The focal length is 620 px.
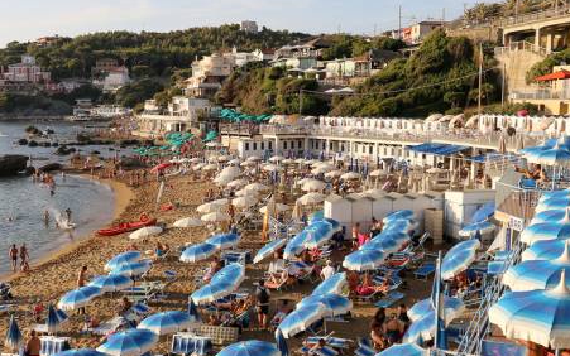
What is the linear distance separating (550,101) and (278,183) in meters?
17.1

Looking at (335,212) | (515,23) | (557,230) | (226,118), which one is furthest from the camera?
(226,118)

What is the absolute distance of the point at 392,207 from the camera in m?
22.4

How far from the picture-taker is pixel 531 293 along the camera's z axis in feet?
24.4

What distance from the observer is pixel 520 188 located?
17176mm

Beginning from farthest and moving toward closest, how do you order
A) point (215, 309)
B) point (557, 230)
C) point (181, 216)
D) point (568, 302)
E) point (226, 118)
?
point (226, 118), point (181, 216), point (215, 309), point (557, 230), point (568, 302)

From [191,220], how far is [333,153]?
72.3ft

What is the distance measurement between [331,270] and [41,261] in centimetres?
1466

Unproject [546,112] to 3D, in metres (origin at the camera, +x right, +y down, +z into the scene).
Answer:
(15.64, -3.88, 40.06)

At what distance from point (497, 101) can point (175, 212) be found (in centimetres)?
3238

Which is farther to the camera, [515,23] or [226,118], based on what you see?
[226,118]

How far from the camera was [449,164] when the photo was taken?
117 ft

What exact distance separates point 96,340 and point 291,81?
58816mm

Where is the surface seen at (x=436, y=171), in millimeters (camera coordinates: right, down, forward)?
(6833, -292, 29531)

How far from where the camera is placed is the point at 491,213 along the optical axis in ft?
65.7

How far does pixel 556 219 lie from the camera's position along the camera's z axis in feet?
41.1

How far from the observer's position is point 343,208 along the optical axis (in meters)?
22.4

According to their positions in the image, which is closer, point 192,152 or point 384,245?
point 384,245

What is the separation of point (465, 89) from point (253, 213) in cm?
3432

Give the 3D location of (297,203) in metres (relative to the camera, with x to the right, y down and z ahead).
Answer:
(0.49, 1.08, 26.09)

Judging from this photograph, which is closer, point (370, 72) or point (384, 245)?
point (384, 245)

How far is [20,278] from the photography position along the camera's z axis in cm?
2233

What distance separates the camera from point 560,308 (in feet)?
22.7
